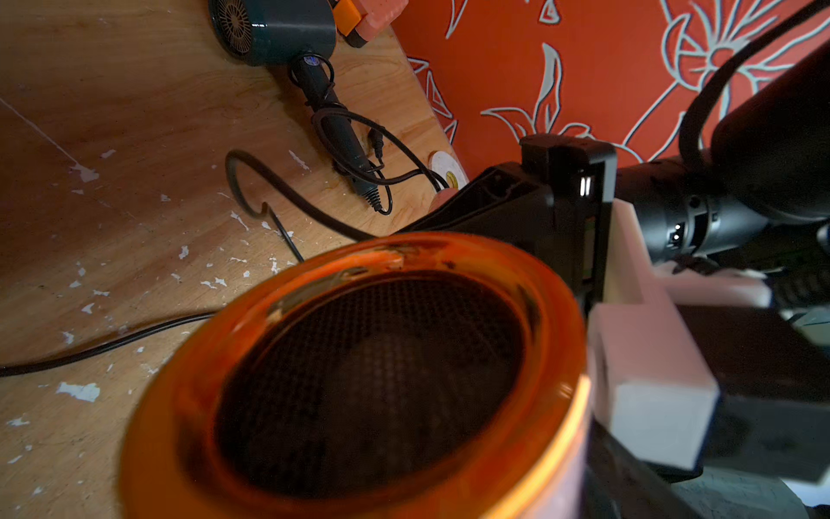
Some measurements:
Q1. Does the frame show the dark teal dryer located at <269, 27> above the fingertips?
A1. Yes.

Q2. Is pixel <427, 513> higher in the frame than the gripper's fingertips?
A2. No.

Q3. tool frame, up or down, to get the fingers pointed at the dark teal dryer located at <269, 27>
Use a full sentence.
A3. In the gripper frame, pointing straight at the dark teal dryer located at <269, 27> requires the gripper to move up.

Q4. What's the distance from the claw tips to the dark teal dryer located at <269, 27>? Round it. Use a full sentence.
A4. The dark teal dryer located at <269, 27> is located 36 cm from the end effector's fingertips.

